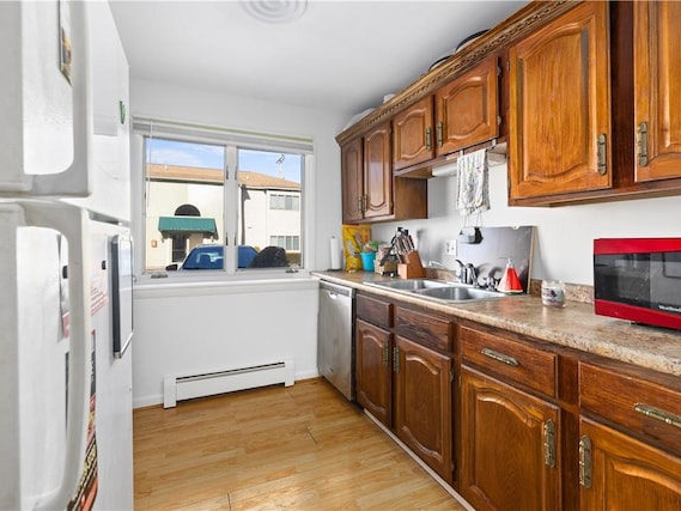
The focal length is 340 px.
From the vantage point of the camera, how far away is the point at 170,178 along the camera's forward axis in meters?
2.64

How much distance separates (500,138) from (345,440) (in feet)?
6.09

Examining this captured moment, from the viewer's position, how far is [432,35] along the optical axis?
197cm

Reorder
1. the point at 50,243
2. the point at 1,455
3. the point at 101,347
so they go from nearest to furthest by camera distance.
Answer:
the point at 1,455 < the point at 50,243 < the point at 101,347

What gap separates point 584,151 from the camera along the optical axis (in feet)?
4.19

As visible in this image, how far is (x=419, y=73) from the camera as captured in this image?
241 centimetres

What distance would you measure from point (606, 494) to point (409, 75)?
2.47 metres

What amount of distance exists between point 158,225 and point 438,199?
214cm

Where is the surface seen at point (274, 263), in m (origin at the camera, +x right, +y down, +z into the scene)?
(-0.59, 0.07, 3.03)

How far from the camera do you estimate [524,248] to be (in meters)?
1.85

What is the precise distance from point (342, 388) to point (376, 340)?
657 millimetres

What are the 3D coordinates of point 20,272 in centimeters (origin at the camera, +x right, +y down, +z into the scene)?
(-41, 2, 43)

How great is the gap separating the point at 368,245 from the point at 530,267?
1.50 m

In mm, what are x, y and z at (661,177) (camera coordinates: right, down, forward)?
(992, -241, 1078)

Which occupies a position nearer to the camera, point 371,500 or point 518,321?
point 518,321

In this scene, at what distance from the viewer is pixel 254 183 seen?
2.93 meters

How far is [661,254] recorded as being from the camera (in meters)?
1.02

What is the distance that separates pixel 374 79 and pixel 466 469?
245 centimetres

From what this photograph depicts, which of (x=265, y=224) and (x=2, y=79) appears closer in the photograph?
(x=2, y=79)

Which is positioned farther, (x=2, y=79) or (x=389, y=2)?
(x=389, y=2)

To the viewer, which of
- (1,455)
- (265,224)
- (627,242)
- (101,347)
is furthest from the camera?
(265,224)

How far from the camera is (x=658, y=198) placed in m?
1.37

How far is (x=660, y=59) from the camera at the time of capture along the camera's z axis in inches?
41.6
